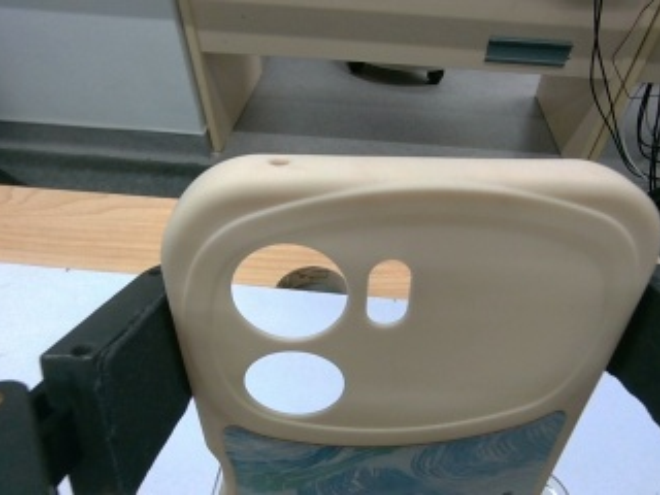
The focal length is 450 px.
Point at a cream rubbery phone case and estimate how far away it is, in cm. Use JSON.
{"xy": [524, 238], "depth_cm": 6.9}
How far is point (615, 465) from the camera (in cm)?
20.0
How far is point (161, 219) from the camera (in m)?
0.338
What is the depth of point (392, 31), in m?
1.163
